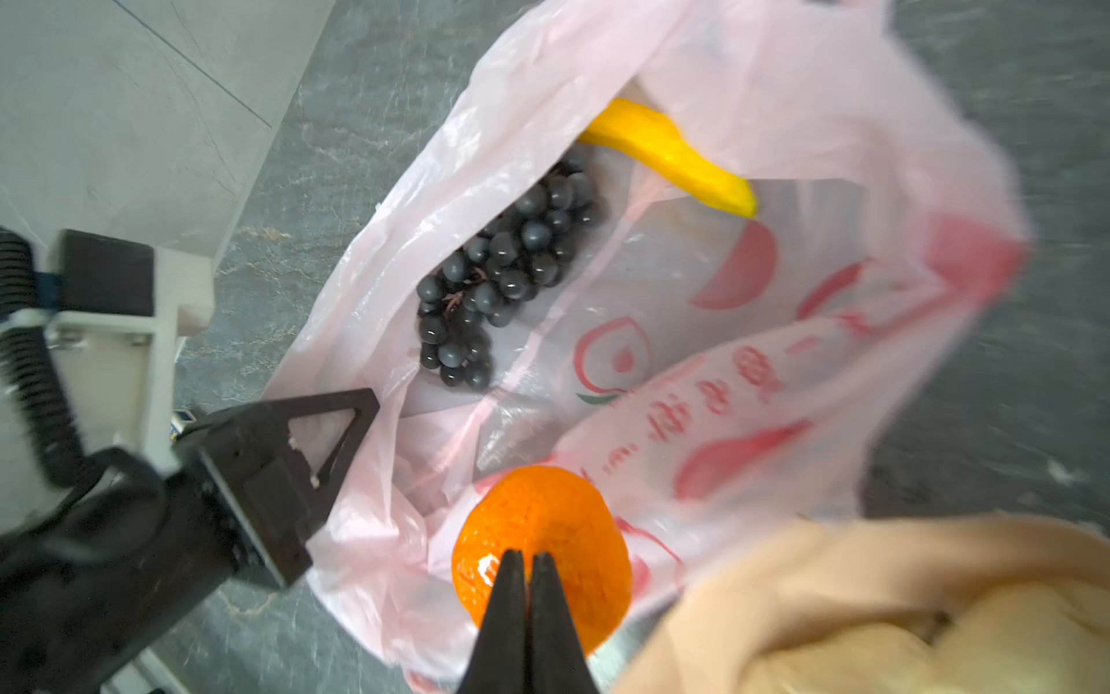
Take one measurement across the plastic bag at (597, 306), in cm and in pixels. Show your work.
Real span ≈ 21.7 cm
Edge pixels: (406, 171), (855, 488)
Span in pixels = √((855 − 406)² + (488 − 171)²) = 550 px
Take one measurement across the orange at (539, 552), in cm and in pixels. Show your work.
Real span ≈ 4.9 cm
Edge pixels: (460, 532), (632, 576)
Span in pixels = √((632 − 460)² + (576 − 532)²) = 178 px
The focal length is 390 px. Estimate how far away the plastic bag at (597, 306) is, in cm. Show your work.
Depth = focal length × real span ÷ span in pixels = 390 × 21.7 ÷ 550 = 15.4 cm
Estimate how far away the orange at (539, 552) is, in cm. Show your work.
Depth = focal length × real span ÷ span in pixels = 390 × 4.9 ÷ 178 = 10.7 cm
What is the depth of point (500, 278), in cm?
23.3
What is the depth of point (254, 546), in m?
0.148
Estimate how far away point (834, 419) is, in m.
0.139
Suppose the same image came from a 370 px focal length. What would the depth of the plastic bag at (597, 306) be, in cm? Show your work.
Depth = focal length × real span ÷ span in pixels = 370 × 21.7 ÷ 550 = 14.6 cm
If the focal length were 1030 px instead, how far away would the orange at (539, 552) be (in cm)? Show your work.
Depth = focal length × real span ÷ span in pixels = 1030 × 4.9 ÷ 178 = 28.4 cm
